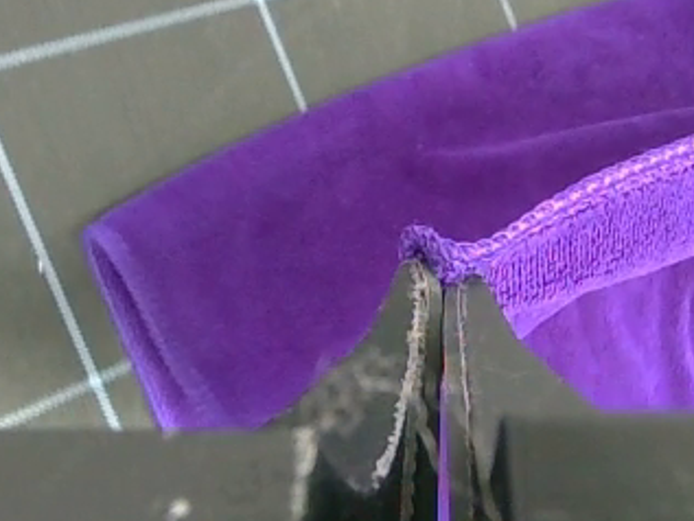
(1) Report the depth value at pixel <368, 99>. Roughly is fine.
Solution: 13 in.
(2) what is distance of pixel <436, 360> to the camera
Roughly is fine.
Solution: 4 in.
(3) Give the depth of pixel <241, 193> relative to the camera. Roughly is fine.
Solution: 12 in.
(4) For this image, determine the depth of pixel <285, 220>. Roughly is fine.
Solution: 12 in.
